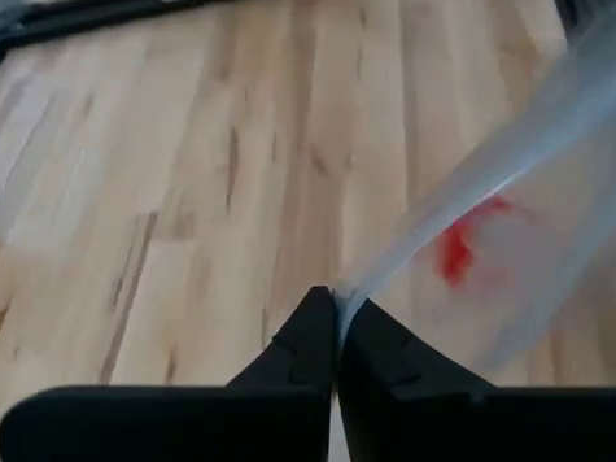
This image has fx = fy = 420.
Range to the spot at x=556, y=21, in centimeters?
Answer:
41.1cm
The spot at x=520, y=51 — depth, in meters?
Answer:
0.400m
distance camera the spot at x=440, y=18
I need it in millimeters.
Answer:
449mm
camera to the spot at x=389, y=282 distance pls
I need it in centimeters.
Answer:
30.9cm
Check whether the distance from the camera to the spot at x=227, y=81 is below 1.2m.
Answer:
yes
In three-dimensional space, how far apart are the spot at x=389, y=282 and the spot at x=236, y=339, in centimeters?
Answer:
12.1cm
